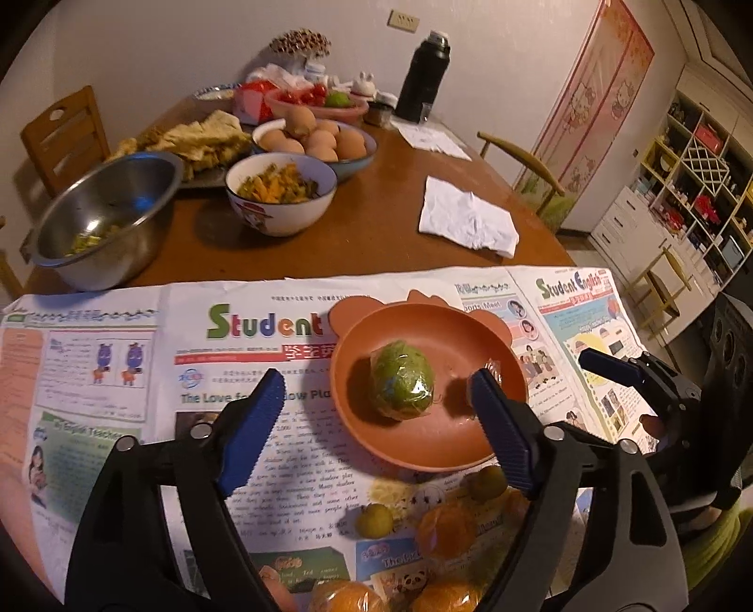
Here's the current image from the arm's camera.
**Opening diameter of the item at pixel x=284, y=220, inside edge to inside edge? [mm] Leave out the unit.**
109

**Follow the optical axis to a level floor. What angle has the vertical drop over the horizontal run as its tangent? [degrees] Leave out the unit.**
50

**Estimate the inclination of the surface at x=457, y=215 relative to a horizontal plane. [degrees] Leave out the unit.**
5

